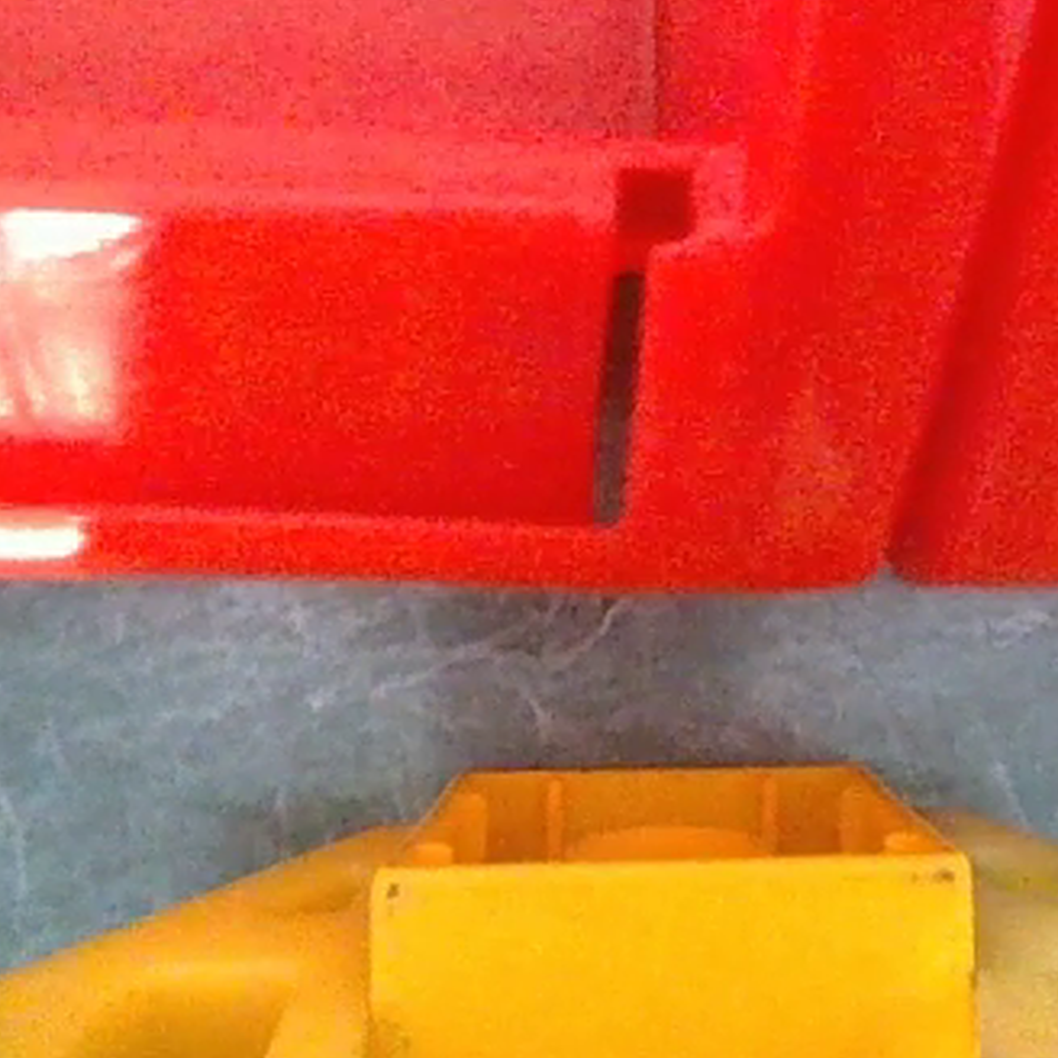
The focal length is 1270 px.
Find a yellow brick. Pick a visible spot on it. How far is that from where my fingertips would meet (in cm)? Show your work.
Where the fingertips would meet: pixel (697, 885), depth ≈ 9.4 cm
Yellow brick: pixel (675, 978), depth ≈ 6.6 cm
Ahead = object depth − fingertip depth = 6.6 − 9.4 = -2.8 cm
Right of the fingertips ≈ -0.1 cm
Down from the fingertips ≈ -0.5 cm
Distance = √(ahead² + right² + down²) = √((-2.8)² + (-0.1)² + (-0.5)²) = 2.8 cm
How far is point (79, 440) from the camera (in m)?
0.063
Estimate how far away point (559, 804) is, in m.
0.092
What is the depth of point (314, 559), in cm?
6.8
